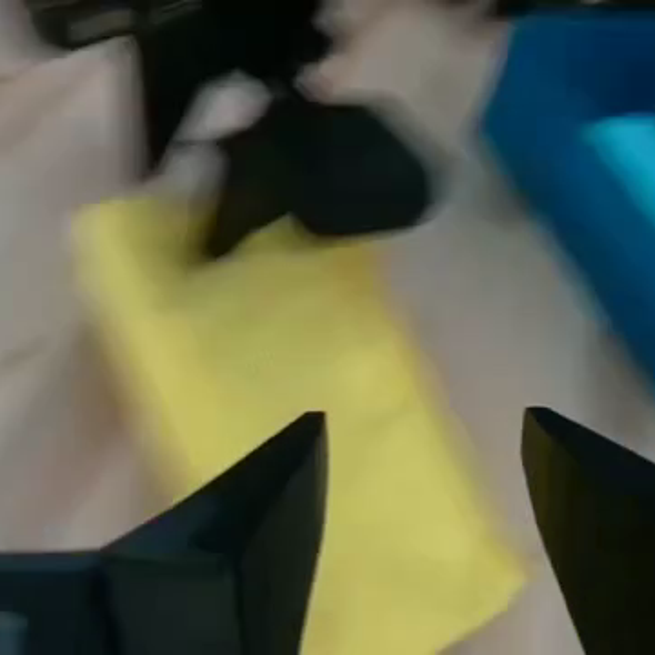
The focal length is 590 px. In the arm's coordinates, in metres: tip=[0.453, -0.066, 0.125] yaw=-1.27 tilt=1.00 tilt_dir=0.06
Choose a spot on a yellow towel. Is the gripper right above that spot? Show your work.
Yellow towel: pixel (255, 337)
Going straight down, the gripper lands at: (275, 579)
Gap right in the image ~ -0.020 m
Gap up in the image ~ 0.085 m
Image right, in the arm's axes = (cos(yaw), sin(yaw)) = (cos(-1.27), sin(-1.27)) = (0.296, -0.955)
Image up, in the arm's axes = (-sin(yaw), cos(yaw)) = (0.955, 0.296)
Move = gap right * image right + gap up * image up = -0.020 * (0.296, -0.955) + 0.085 * (0.955, 0.296) = (0.075, 0.044) m
Target = tip + move = (0.453, -0.066) + (0.075, 0.044) = (0.528, -0.022) m
Distance to move = sqrt(0.075**2 + 0.044**2) = 0.087 m
Lined up (within 0.02 m)? 0.087 >= 0.02, so no
